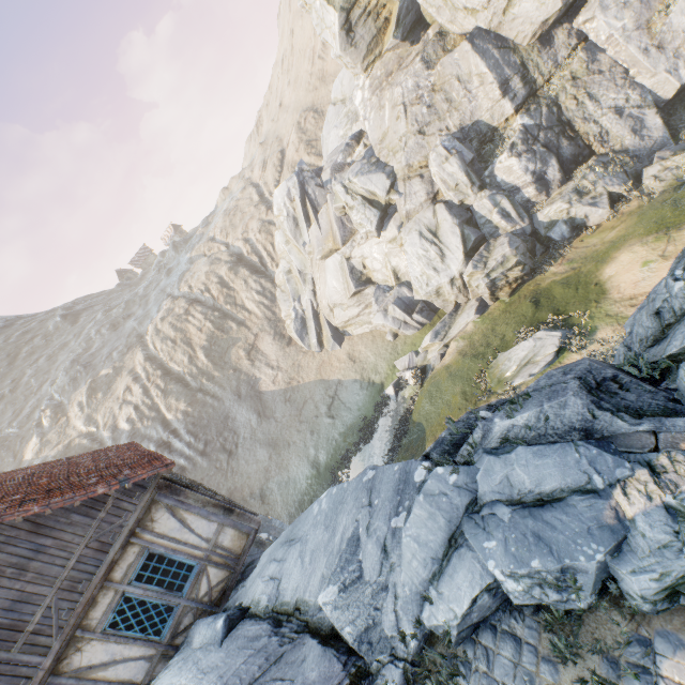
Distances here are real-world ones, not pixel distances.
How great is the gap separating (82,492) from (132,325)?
58126mm

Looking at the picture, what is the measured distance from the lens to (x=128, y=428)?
38.1 m

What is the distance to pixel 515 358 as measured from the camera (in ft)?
51.3

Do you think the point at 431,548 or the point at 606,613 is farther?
the point at 431,548

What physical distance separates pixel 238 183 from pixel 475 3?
171ft

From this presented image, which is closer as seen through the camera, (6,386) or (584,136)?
(584,136)

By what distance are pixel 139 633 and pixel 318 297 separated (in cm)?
2669

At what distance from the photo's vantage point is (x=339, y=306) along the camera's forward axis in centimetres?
3006

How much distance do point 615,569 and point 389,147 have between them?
26.9 meters

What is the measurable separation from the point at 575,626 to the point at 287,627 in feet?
16.0

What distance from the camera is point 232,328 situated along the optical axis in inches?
1563

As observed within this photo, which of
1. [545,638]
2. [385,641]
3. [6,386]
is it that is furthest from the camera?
[6,386]

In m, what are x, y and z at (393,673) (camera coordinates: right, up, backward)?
(0.70, -4.58, -4.74)

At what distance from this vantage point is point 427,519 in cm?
548

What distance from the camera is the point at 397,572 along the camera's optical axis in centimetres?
550

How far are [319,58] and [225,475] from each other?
5339 centimetres

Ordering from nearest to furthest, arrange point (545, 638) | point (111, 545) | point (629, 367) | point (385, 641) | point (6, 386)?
point (545, 638), point (385, 641), point (629, 367), point (111, 545), point (6, 386)

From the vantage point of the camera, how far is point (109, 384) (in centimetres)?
4694

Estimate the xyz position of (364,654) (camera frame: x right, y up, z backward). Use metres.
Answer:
(0.33, -4.66, -5.11)

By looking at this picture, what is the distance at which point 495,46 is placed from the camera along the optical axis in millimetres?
19344

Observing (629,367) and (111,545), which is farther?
(111,545)

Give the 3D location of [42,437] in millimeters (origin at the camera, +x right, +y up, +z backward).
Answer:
(-41144, -12981, -46938)

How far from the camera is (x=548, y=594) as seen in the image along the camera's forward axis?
12.9 ft
